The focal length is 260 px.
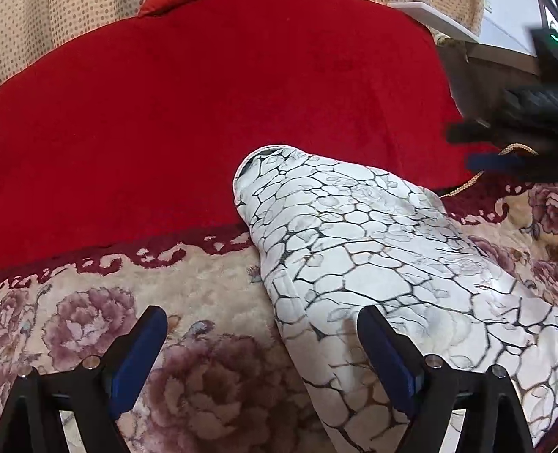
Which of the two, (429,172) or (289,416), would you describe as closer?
(289,416)

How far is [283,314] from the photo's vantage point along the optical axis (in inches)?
6.34

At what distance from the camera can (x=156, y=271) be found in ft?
0.97

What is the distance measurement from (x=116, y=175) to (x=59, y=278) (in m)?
0.20

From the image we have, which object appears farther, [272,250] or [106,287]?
[106,287]

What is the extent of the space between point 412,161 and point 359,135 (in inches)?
4.81

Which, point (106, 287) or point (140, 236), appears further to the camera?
point (140, 236)

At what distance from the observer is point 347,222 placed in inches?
8.07

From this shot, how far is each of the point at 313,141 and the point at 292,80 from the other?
0.412 ft

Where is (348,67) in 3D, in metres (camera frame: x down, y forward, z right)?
(-0.314, 0.430, 0.142)

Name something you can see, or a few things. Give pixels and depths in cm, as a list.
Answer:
- white garment (380, 251): 17.7 cm
- bare floral rug (49, 326): 20.0 cm
- red blanket (198, 115): 40.0 cm

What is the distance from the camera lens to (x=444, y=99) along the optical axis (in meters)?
0.48

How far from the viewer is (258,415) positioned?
5.91 inches

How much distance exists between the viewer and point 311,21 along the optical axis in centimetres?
41.7

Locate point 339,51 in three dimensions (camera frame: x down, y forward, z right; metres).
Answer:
(-0.353, 0.427, 0.127)

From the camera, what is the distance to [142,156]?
0.39 meters

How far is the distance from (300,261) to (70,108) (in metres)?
0.54

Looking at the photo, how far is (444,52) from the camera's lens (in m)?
0.57
